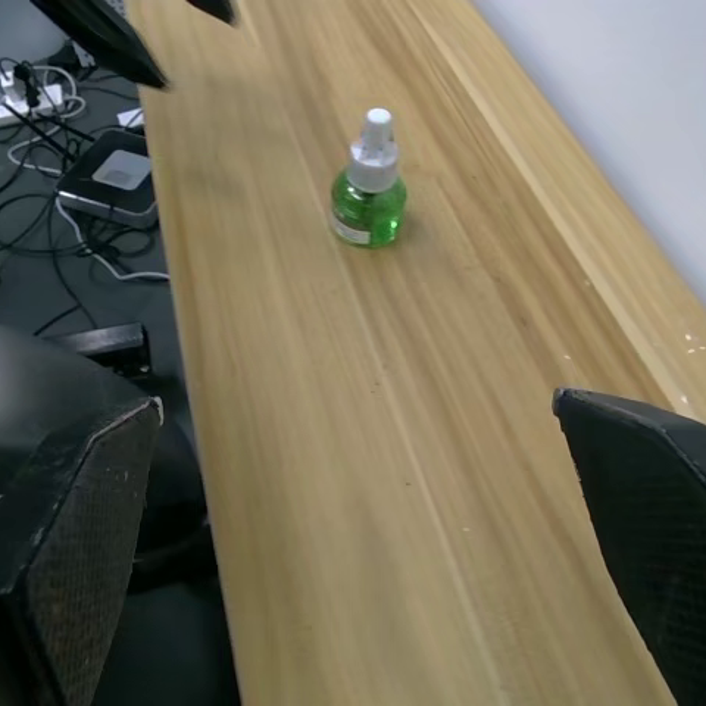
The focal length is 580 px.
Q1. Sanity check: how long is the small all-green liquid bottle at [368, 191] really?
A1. close to 73 millimetres

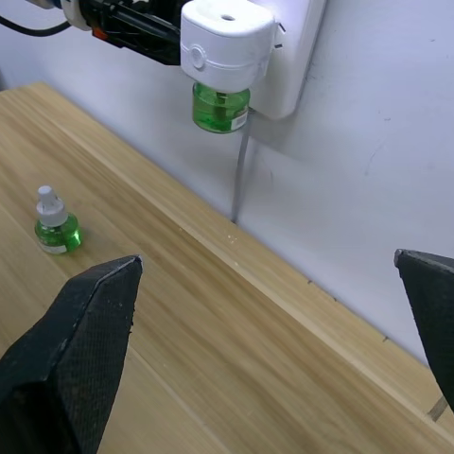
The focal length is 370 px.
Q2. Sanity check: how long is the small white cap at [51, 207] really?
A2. close to 42 millimetres

